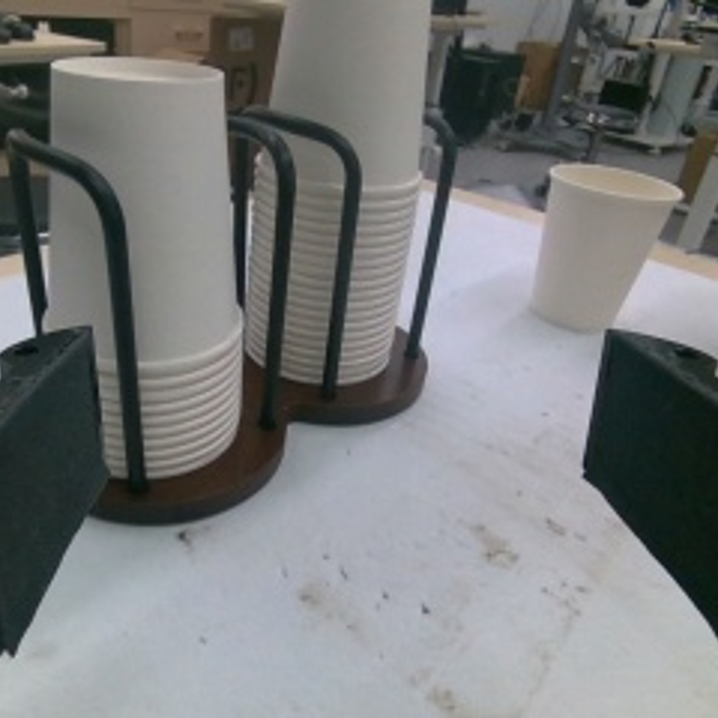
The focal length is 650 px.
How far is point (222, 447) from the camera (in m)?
0.262
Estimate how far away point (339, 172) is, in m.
0.260
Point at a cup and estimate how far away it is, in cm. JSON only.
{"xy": [611, 201], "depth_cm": 36.8}
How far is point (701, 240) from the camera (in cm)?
280.2
